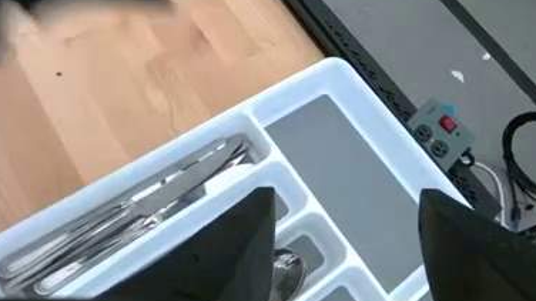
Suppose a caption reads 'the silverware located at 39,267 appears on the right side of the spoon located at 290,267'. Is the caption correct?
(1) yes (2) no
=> 2
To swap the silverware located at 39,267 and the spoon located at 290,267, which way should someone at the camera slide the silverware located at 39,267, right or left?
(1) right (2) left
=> 1
